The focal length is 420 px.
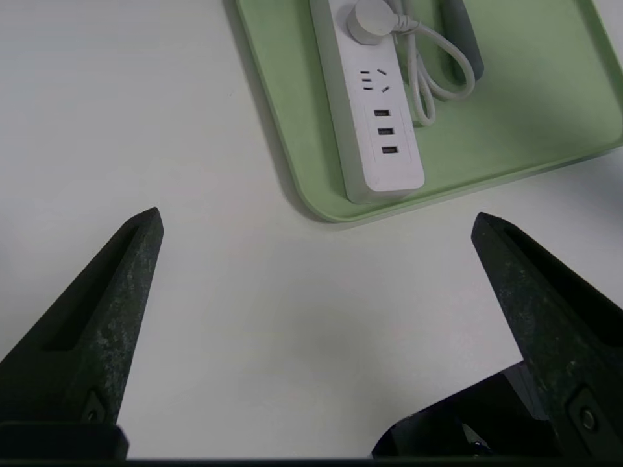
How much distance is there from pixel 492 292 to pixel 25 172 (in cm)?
34.3

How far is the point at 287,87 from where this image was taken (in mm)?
312

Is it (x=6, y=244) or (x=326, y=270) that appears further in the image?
(x=326, y=270)

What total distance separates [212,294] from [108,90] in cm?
15.1

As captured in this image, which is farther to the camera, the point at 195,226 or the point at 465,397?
the point at 465,397

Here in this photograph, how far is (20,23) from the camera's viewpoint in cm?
25.6

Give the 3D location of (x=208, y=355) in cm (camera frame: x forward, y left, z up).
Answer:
(25.6, 6.4, -7.6)

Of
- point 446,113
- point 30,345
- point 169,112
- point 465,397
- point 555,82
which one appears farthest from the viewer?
point 555,82

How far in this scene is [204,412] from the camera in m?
0.248

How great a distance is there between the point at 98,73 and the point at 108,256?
225 mm

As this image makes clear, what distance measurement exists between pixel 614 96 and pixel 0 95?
0.541 metres

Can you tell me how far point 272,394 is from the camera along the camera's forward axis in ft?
0.869

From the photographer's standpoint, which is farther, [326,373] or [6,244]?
[326,373]

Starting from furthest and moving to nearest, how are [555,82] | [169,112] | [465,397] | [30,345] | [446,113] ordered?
[555,82] → [446,113] → [465,397] → [169,112] → [30,345]

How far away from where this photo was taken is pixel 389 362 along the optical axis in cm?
29.9

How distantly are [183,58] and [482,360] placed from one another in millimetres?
314

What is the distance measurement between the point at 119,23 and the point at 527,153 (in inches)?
13.79

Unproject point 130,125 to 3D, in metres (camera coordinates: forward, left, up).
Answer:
(0.268, 0.120, 0.071)

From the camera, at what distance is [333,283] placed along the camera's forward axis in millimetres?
296

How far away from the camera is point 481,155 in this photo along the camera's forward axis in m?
0.366

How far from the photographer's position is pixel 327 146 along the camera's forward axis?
1.031ft

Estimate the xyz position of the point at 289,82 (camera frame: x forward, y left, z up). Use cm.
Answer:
(31.4, 1.7, 11.4)

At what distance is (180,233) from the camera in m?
0.265
